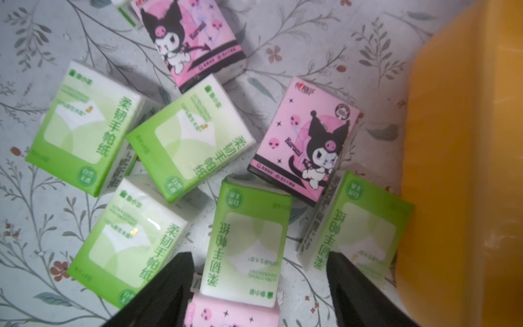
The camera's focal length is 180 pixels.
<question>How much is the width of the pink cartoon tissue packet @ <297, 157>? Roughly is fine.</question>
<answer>2 in.</answer>
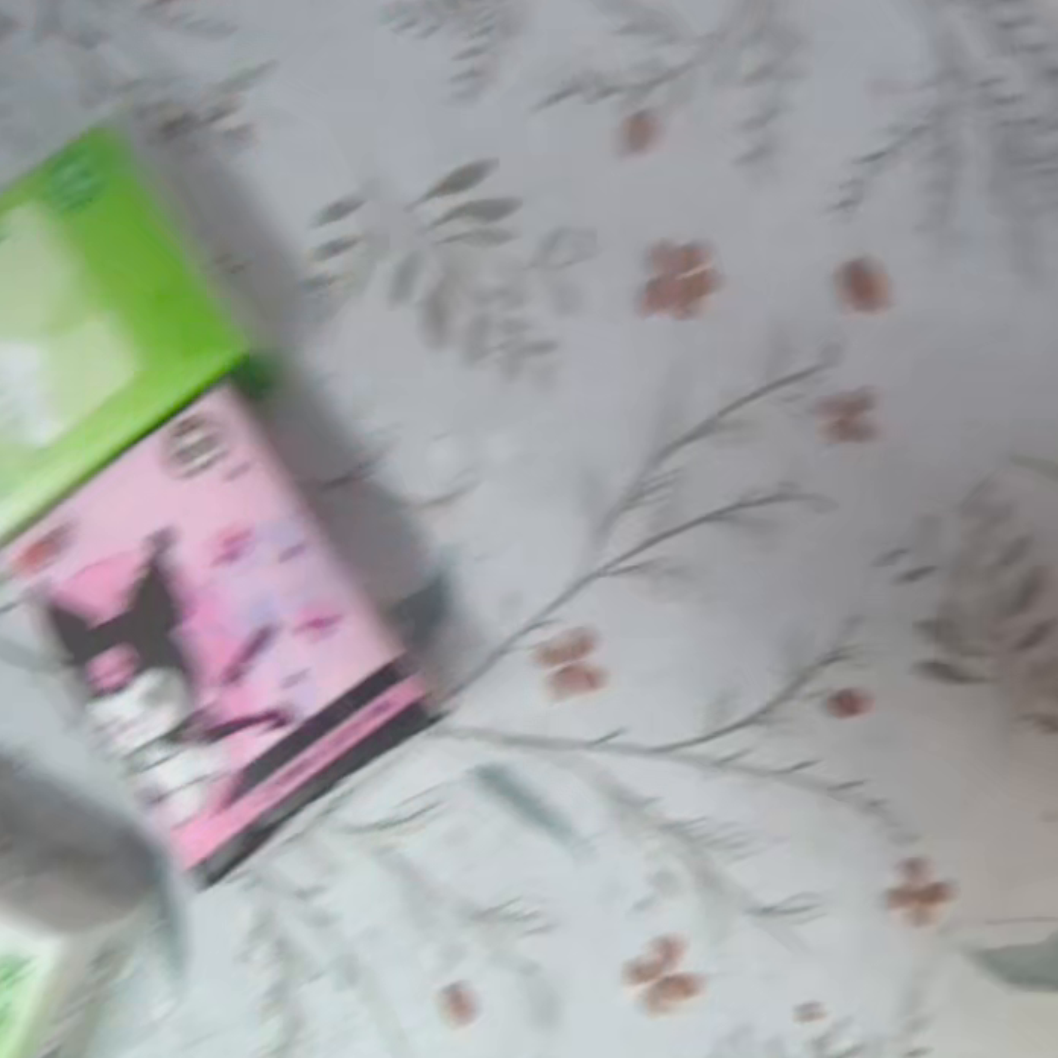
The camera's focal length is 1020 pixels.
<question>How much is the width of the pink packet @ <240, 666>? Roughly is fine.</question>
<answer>2 in.</answer>
